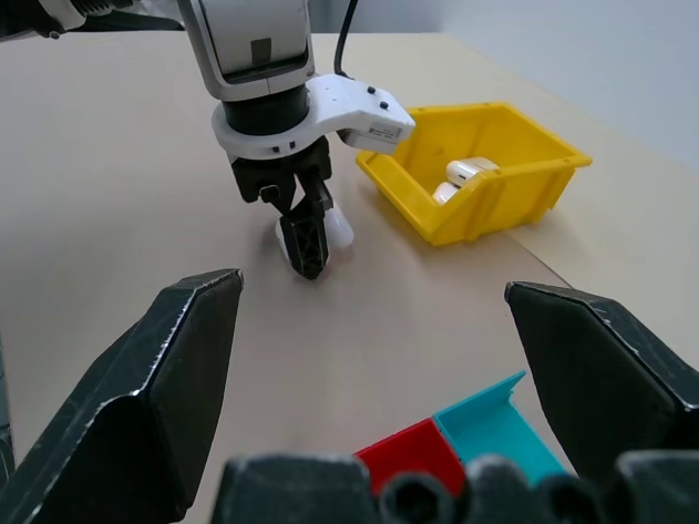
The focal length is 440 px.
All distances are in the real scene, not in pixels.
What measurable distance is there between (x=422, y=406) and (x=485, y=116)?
307 millimetres

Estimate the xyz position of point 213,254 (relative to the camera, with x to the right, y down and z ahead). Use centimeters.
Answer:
(-9.7, -0.6, 31.0)

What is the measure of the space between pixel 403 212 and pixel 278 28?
17.8 cm

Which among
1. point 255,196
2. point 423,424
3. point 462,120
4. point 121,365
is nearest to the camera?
point 121,365

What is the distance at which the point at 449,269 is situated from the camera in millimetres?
341

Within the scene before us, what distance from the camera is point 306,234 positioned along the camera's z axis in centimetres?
29.2

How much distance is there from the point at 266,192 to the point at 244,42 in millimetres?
92

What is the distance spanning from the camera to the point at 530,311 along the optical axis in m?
0.093

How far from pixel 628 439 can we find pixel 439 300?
25.2cm

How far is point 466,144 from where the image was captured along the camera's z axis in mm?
441

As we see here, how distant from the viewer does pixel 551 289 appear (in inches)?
3.44

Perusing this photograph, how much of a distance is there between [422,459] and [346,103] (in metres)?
0.202

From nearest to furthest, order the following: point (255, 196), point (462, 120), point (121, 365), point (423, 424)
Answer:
point (121, 365), point (423, 424), point (255, 196), point (462, 120)

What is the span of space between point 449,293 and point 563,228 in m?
0.165

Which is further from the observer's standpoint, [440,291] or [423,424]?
[440,291]

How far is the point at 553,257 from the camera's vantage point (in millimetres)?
375

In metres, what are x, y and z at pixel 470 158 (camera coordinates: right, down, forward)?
(0.114, -0.097, 0.413)

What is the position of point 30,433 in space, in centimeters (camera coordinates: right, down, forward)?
(-15.2, 8.2, 20.4)

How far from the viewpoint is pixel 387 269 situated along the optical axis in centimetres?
33.0

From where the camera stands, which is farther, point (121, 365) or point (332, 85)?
point (332, 85)

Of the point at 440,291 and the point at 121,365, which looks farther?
the point at 440,291

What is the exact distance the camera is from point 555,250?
0.383m

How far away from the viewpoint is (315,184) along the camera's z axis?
0.931ft
